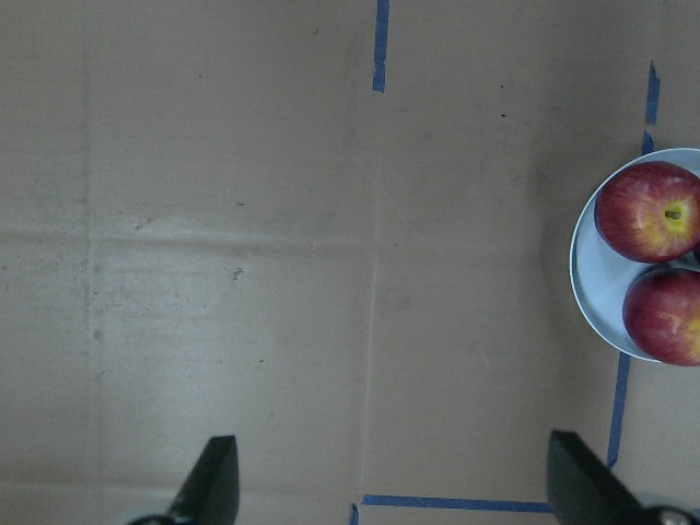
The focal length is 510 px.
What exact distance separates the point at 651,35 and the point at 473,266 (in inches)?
9.55

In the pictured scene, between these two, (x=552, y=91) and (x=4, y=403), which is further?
(x=4, y=403)

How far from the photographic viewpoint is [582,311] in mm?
427

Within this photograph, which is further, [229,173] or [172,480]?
[172,480]

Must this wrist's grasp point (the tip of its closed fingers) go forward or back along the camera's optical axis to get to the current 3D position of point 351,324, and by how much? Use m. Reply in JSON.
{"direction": "forward", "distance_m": 0.291}

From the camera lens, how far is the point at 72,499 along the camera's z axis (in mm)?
472

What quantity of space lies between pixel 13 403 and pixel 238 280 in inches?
9.38

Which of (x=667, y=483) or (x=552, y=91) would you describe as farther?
(x=667, y=483)

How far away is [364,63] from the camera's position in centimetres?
42.5

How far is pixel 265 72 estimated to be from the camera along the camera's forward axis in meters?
0.426

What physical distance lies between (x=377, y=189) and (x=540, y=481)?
0.308 metres

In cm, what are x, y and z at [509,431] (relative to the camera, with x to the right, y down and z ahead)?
(14.4, 15.3, 46.3)

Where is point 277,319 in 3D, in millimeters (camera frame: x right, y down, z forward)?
(-66, 49, 451)

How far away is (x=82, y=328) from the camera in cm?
45.2

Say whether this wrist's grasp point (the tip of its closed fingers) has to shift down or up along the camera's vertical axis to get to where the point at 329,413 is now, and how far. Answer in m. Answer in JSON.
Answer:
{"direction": "down", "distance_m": 0.078}

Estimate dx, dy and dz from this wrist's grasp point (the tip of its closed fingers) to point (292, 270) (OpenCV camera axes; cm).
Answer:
(-6.4, -5.2, 28.6)

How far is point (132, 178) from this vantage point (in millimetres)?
436

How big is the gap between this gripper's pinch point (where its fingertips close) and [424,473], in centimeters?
34.1

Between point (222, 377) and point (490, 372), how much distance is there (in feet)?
0.791

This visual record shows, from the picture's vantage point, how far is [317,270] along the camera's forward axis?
0.446 metres

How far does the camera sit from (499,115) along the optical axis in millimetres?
430

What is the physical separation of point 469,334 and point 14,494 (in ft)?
1.471

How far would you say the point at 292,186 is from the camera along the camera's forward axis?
1.435ft

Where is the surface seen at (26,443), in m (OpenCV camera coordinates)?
(-0.300, 0.165, 0.465)

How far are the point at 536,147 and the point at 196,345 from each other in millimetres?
344
